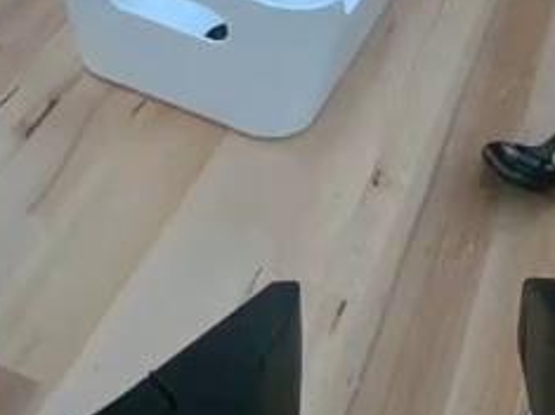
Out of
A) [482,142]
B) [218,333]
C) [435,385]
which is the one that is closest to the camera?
[218,333]

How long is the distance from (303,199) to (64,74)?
0.137 metres

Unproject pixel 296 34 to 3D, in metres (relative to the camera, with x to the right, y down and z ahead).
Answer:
(0.008, -0.071, 0.310)

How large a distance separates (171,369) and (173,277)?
0.236 m

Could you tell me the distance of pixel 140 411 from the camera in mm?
69

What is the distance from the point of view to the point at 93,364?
28.5 cm

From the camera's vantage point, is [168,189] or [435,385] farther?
[168,189]

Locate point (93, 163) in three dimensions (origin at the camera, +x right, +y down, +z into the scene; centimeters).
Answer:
(-8.0, -2.0, 34.7)

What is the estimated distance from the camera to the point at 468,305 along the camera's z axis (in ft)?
1.026

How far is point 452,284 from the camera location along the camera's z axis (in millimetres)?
318

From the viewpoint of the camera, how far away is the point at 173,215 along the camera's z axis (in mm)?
332

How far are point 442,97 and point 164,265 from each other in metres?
0.175

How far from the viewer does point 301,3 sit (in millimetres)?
435

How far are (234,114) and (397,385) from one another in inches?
5.76

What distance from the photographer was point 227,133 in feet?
1.200

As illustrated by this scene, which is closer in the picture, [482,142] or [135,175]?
[135,175]

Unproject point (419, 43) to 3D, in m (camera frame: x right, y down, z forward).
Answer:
(0.081, -0.093, 0.425)

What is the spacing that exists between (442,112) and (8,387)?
238mm

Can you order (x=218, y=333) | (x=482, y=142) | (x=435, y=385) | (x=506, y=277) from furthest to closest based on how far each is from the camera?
(x=482, y=142) → (x=506, y=277) → (x=435, y=385) → (x=218, y=333)

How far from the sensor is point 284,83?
33.6 cm

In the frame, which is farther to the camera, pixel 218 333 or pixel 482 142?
pixel 482 142

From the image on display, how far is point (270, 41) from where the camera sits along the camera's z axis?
313 mm

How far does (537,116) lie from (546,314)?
0.323 metres
